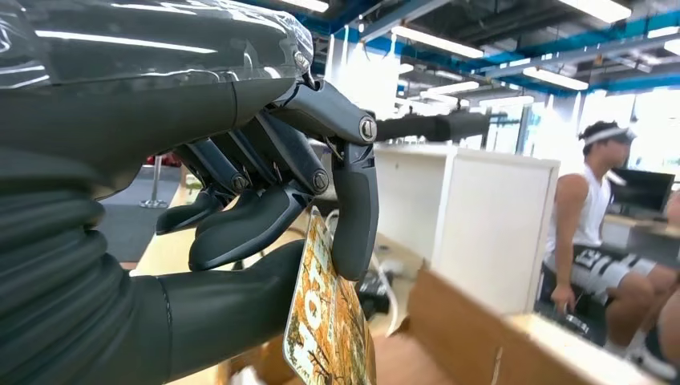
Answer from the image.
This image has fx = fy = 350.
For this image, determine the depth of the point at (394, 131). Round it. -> Maybe 50 cm.
